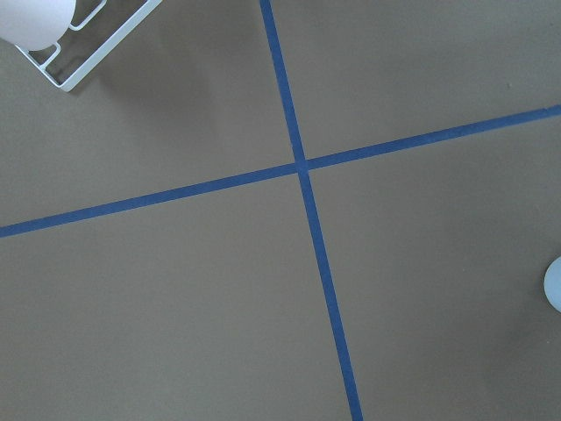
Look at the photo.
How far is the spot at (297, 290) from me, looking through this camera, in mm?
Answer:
I'd estimate 383 millimetres.
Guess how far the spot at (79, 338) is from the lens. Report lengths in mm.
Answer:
Around 389 millimetres.
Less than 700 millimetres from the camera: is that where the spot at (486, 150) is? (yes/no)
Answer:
Yes
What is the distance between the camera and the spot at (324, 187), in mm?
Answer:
384 millimetres, roughly.
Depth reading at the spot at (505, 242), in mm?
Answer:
377 millimetres or so.
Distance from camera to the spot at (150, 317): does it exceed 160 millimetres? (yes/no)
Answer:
Yes
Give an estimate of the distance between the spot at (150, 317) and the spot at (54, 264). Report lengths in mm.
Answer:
I get 105 millimetres.
